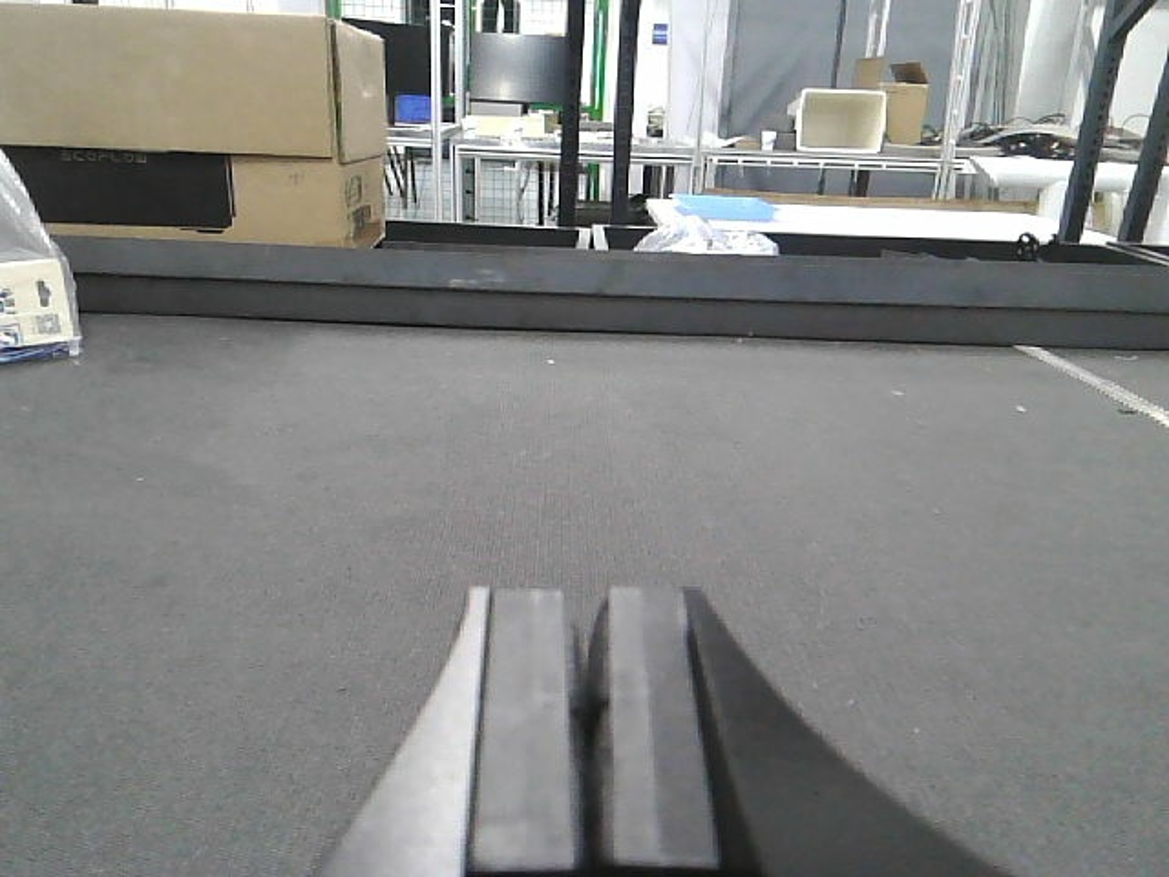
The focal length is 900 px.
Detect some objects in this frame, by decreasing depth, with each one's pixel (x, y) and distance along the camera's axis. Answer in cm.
- brown cardboard box: [276, 200], 90.5 cm
- brown cardboard box: [72, 75], 84.9 cm

